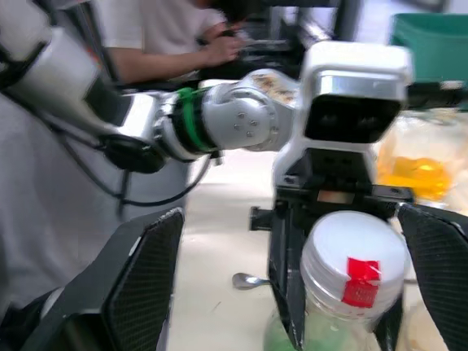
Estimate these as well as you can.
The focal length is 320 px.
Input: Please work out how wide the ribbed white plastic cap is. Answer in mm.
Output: 33
